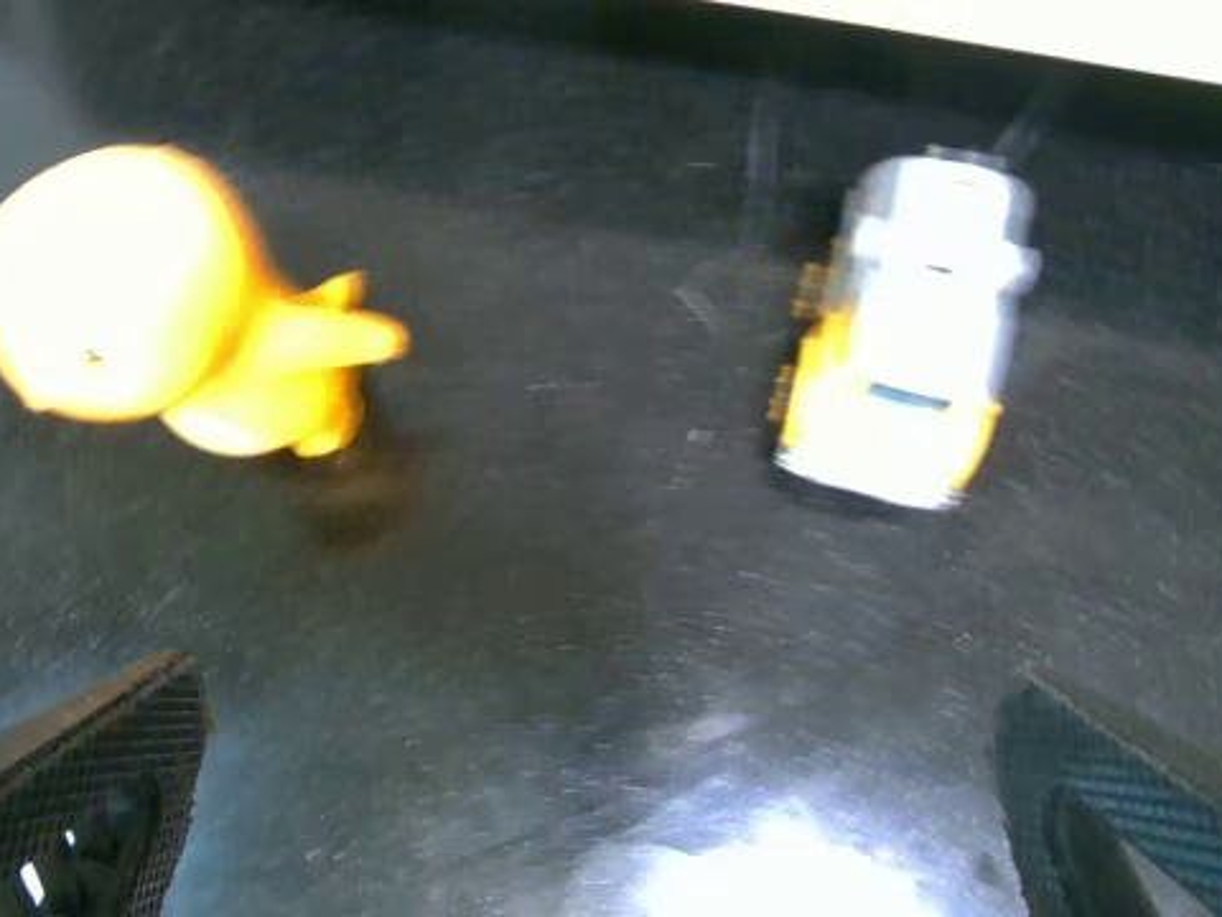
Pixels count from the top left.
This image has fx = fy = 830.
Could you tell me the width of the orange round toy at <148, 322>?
0.068 m.

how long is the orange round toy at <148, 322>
0.136 m.

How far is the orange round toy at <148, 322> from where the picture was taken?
0.206 m.

